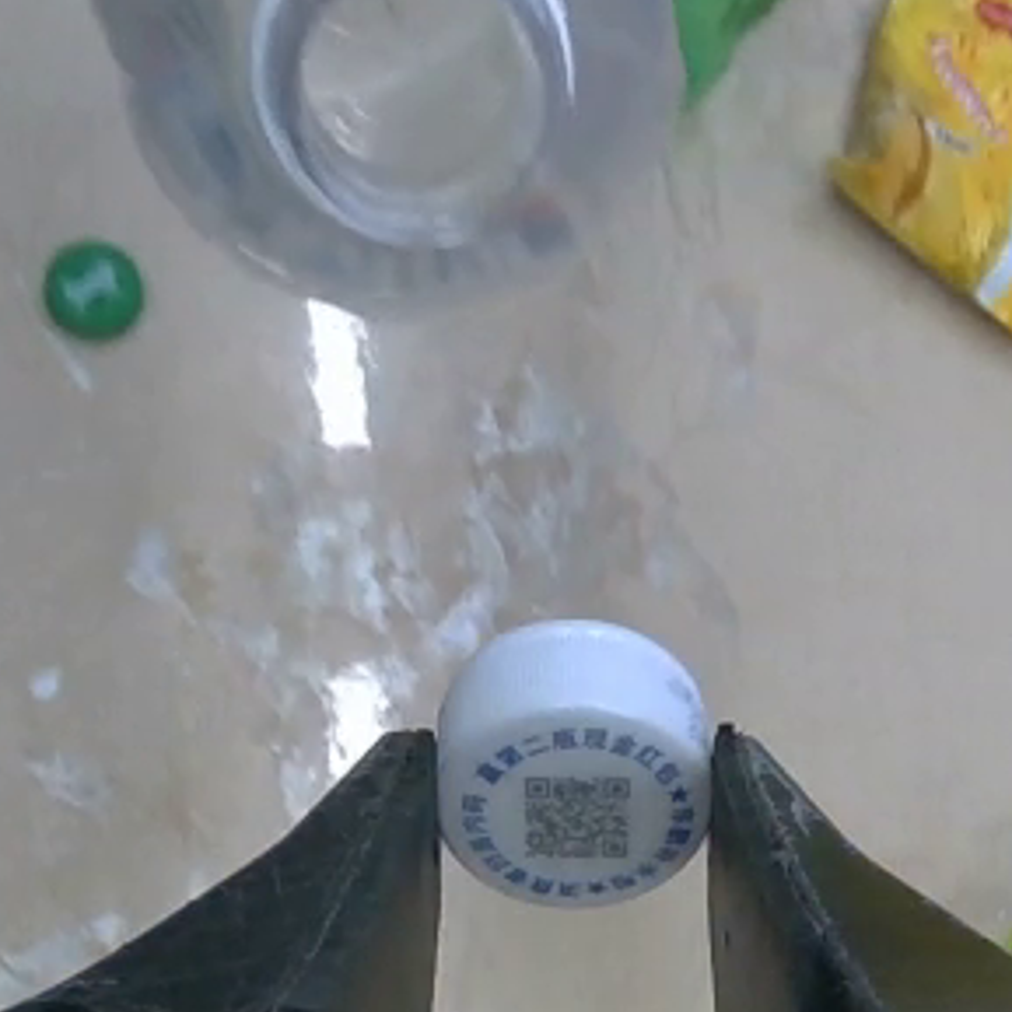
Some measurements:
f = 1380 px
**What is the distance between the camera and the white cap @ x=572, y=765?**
approximately 0.140 meters

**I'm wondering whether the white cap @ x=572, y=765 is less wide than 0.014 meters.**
nope

